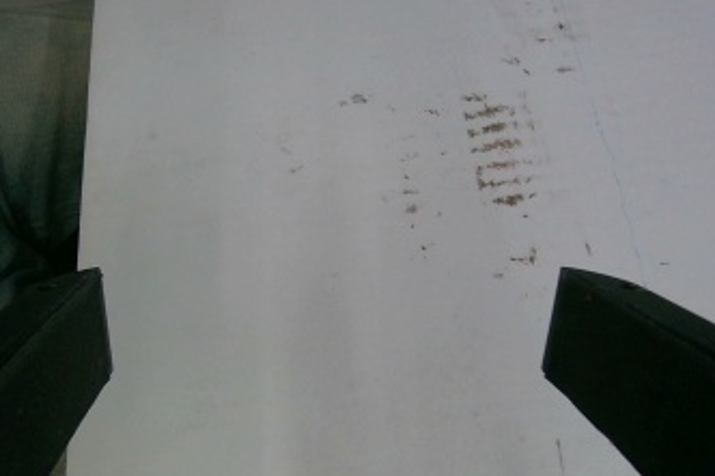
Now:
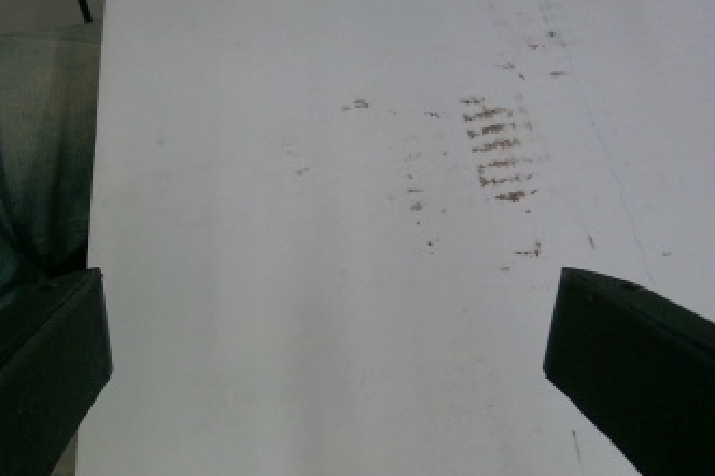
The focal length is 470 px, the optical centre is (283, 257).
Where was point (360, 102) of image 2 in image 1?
[358, 97]
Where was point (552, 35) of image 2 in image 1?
[561, 27]
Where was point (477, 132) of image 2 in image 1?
[477, 131]
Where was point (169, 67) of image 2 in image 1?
[162, 57]
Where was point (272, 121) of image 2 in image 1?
[267, 116]
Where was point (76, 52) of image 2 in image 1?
[71, 32]
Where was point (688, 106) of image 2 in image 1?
[699, 107]
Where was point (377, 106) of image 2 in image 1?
[376, 102]
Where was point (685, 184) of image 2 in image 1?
[690, 190]
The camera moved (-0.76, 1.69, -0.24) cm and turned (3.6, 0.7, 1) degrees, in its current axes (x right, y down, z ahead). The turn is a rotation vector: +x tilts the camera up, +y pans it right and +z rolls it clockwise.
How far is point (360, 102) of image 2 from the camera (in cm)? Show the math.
In image 1: (358, 97)
Lens distortion: small
Corrected for the turn = (358, 97) rotated by (-3.6, -0.7, -1) degrees = (348, 128)
Parallax in y = 128 - 102 = 26 px
Pixels from centre = 128 - 257 = -129 px
Depth = (focal length · move down - pixels from centre · move ahead) / parallax = (470 · 1.69 - (-129) · (-0.24)) / 26 = (794.3 - 30.96) / 26 = 763.34 / 26 = 29.4 cm
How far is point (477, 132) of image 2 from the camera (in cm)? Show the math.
In image 1: (477, 131)
Lens distortion: small
Corrected for the turn = (477, 131) rotated by (-3.6, -0.7, -1) degrees = (466, 159)
Parallax in y = 159 - 132 = 27 px
Pixels from centre = 159 - 257 = -98 px
Depth = (focal length · move down - pixels from centre · move ahead) / parallax = (470 · 1.69 - (-98) · (-0.24)) / 27 = (794.3 - 23.52) / 27 = 770.78 / 27 = 28.5 cm
